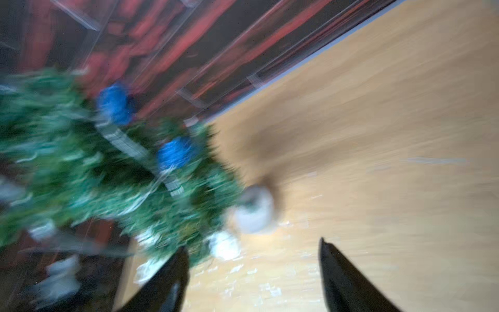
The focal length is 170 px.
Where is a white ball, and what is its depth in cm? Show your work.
Position in the image: (225, 244)
Edge pixels: (209, 249), (239, 242)
Span in pixels = √((239 − 209)² + (249 − 242)²) = 31 px
Physical span ≈ 3.5 cm
Distance = focal length × physical span ÷ span in pixels = 170 × 3.5 ÷ 31 = 19.2 cm
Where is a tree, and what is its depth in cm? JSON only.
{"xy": [108, 183], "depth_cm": 16.0}
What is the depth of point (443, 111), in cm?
27.5
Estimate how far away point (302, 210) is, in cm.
35.2
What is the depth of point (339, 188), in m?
0.326
